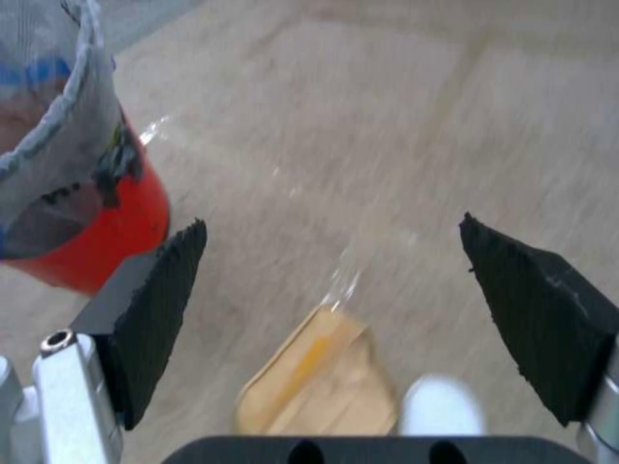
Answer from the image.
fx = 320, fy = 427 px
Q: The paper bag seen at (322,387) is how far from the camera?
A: Approx. 31.2 cm
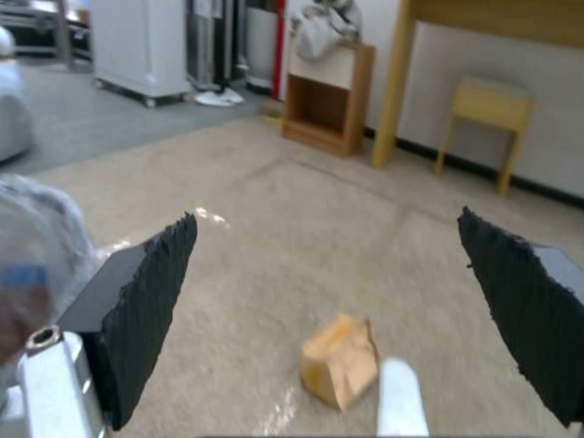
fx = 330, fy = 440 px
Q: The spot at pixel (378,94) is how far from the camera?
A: Approx. 199.9 cm
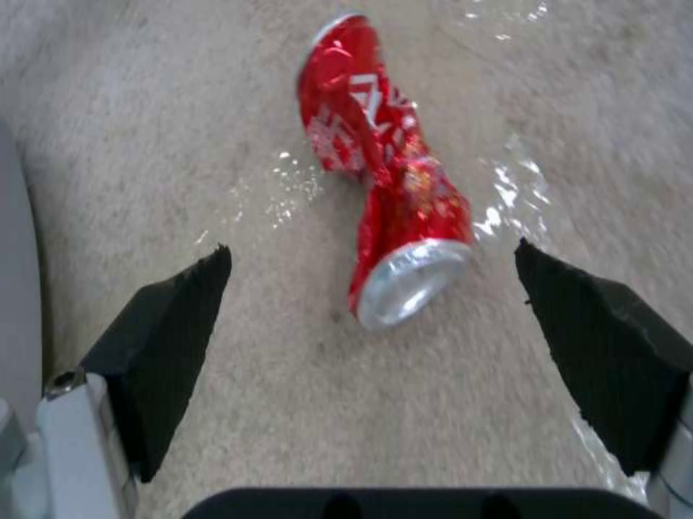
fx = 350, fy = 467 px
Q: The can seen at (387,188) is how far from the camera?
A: Approx. 17.1 cm
